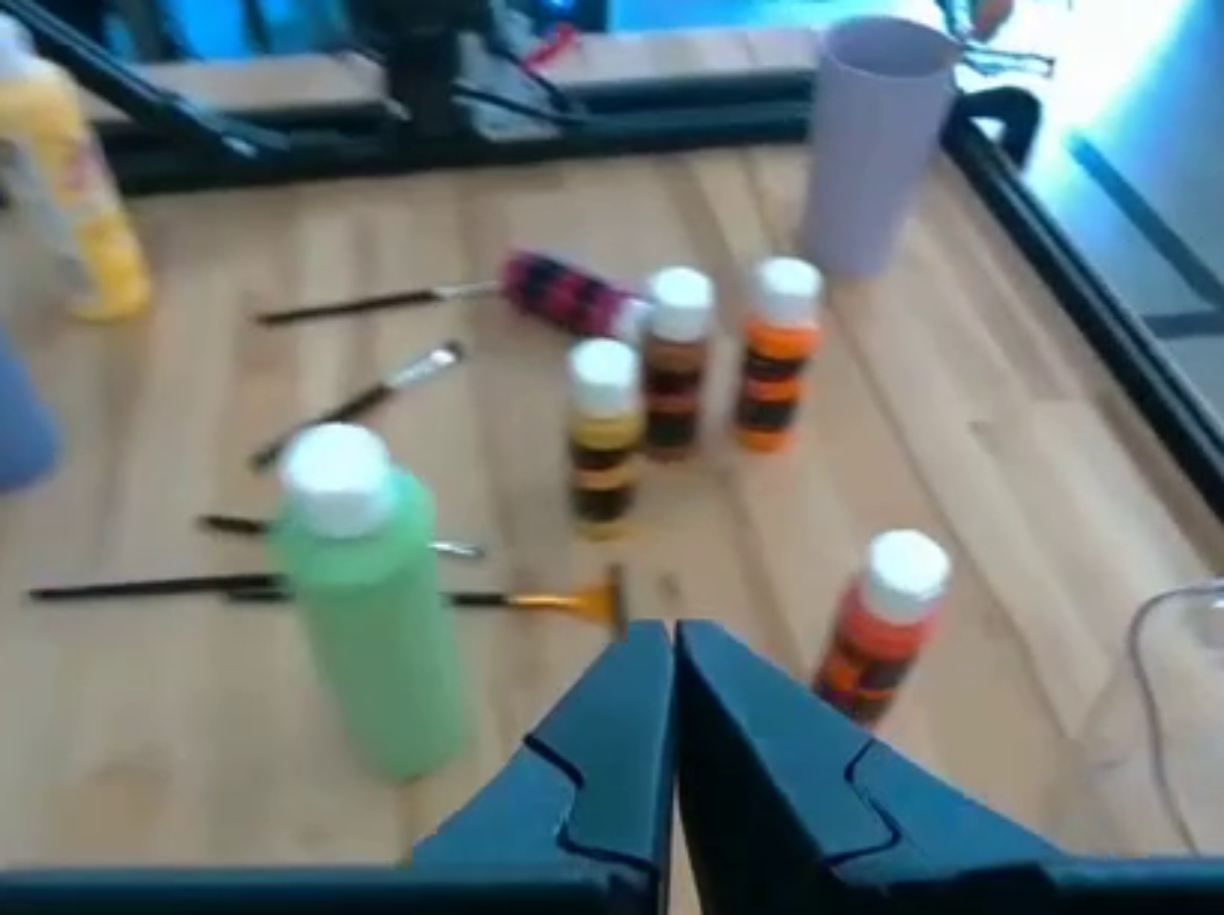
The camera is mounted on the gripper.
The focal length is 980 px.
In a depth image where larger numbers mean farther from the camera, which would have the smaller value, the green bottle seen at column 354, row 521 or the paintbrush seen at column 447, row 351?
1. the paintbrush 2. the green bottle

2

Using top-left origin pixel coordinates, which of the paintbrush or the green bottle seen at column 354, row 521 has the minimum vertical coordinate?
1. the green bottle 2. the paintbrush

2

